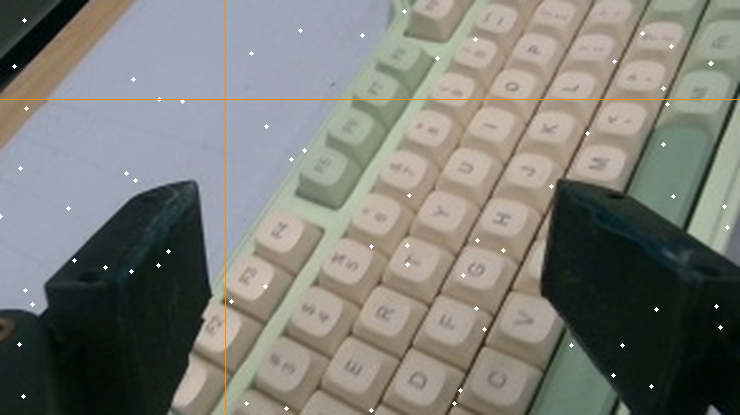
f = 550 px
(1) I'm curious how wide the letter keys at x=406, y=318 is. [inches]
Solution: My estimate is 0.7 in.
